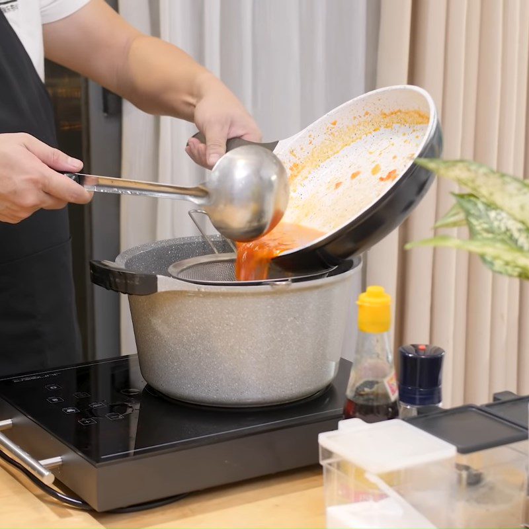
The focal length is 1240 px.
- Out of the sauce bottle @ x=373, y=362 and the frying pan @ x=356, y=172, which one is the farther away?
Options: the sauce bottle | the frying pan
- the frying pan
- Is it more than 3 m from the camera to the speckled gray pot @ x=236, y=332?
Options: Yes | No
- No
- Depth estimate for the metal ladle @ x=224, y=192, please.
Options: 0.6 m | 0.3 m | 0.1 m | 1.3 m
- 1.3 m
- Is the mesh strainer @ x=227, y=272 nearer the camera than the container lid @ x=384, y=445 is?
Options: Yes | No
- No
